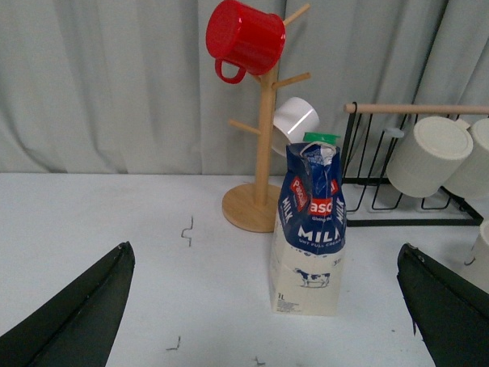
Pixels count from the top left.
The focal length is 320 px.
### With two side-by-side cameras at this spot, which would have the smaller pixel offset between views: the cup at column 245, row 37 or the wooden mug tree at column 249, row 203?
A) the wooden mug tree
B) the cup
A

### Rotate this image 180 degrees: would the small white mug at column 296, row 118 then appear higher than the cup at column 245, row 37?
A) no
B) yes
B

